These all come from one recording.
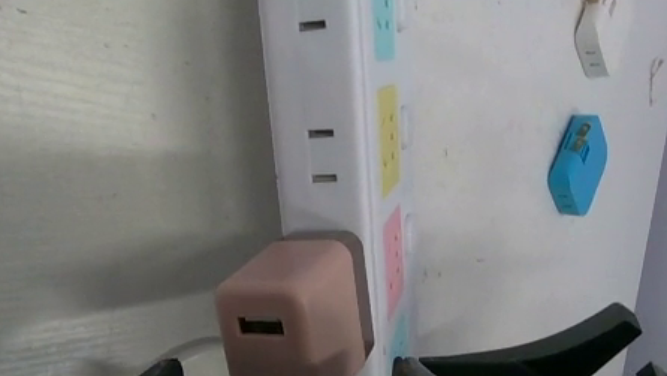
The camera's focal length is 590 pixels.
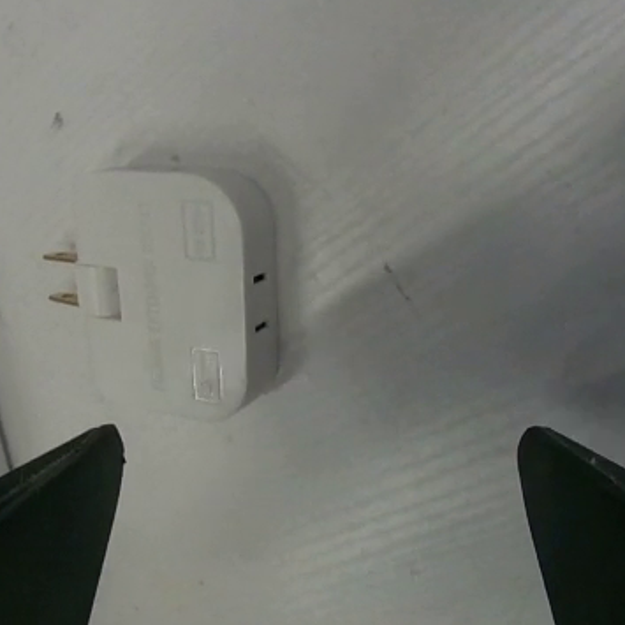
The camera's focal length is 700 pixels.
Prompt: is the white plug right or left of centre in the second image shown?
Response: Left

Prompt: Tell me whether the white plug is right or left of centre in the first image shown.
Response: Right

